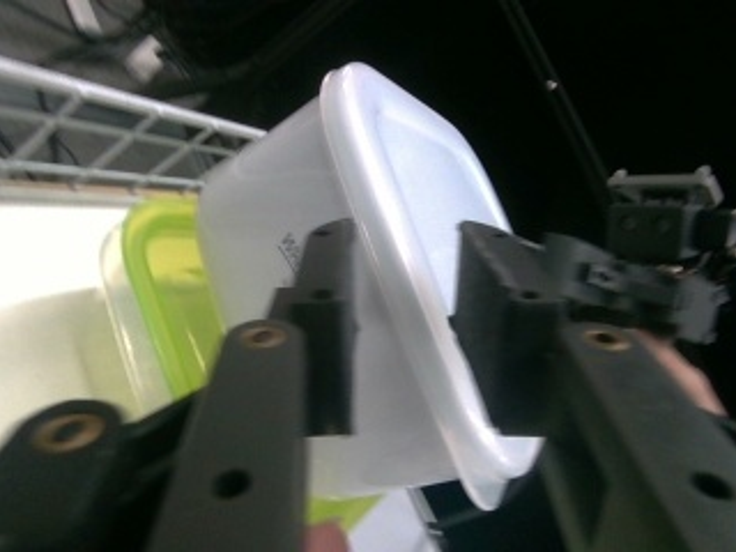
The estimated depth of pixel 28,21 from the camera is 1.345 meters.
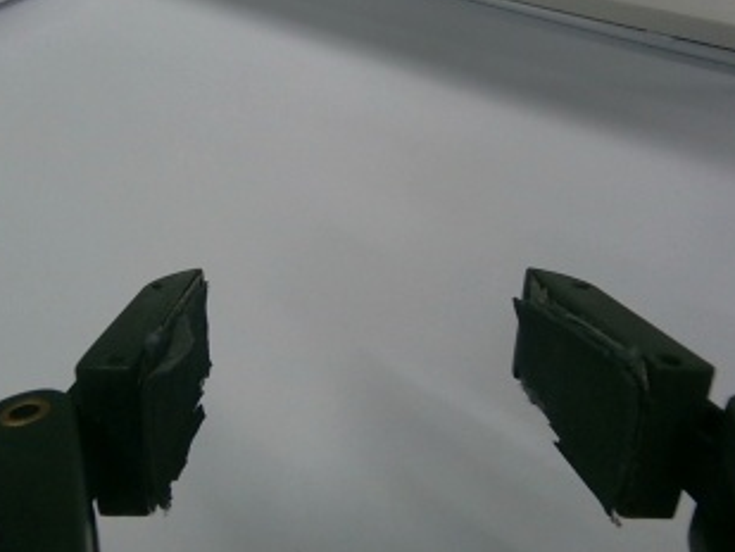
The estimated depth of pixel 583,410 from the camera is 0.085 meters.
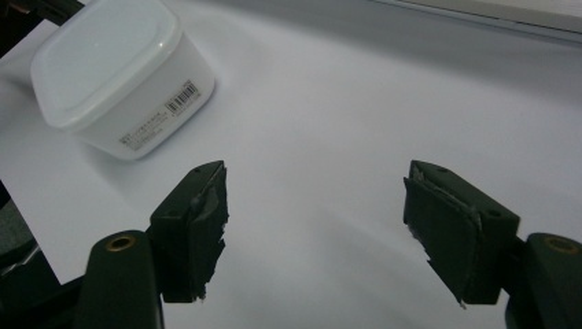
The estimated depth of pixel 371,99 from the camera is 0.201 meters.
